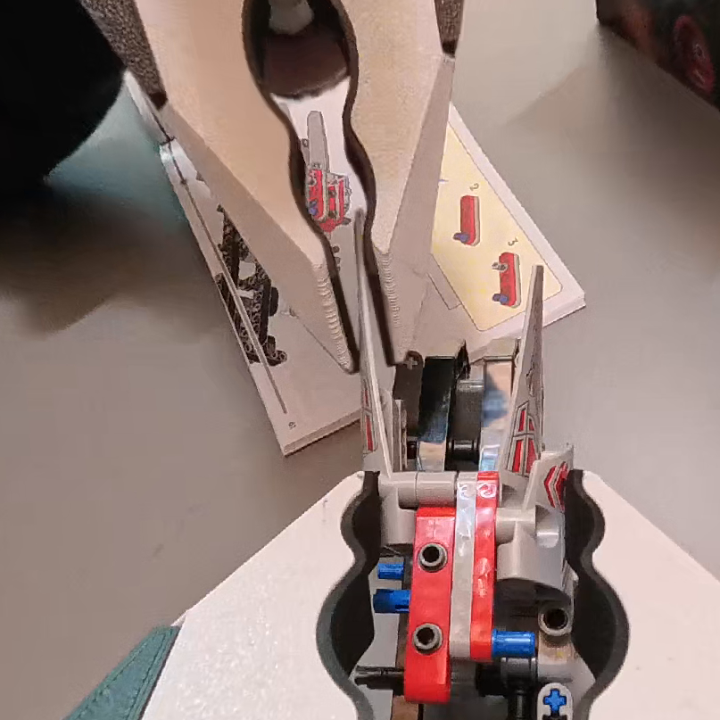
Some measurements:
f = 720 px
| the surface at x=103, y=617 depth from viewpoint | 10.2 inches |
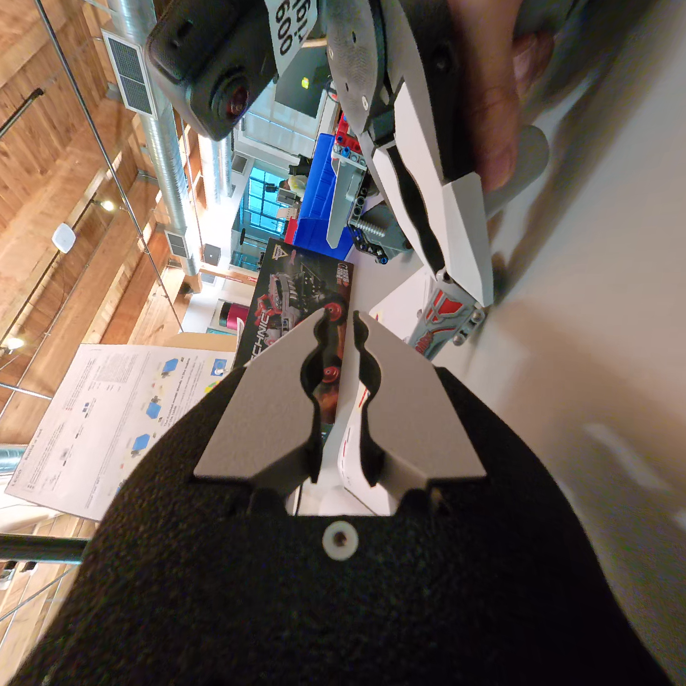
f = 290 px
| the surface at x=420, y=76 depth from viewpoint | 4.0 inches |
